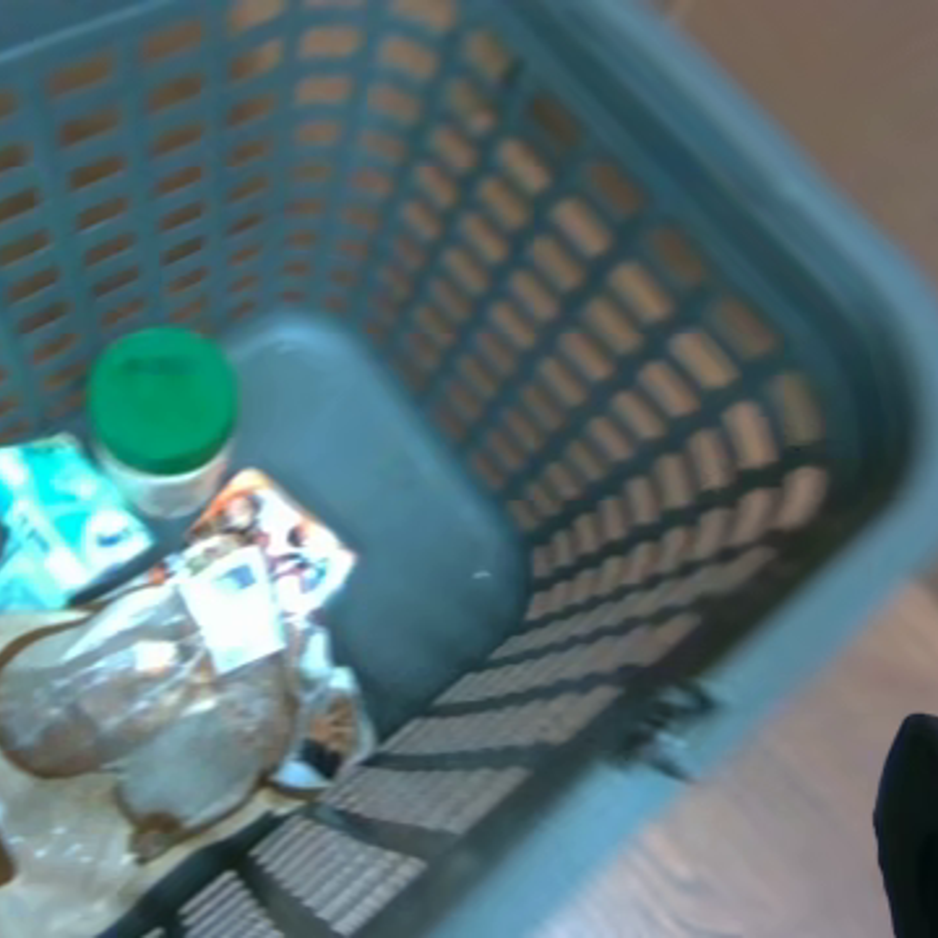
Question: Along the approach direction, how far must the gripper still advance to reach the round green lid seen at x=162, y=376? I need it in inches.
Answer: 11.6

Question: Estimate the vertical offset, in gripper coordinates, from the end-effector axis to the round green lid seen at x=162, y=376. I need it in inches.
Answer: down by 2.3

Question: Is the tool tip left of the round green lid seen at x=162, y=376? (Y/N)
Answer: N.

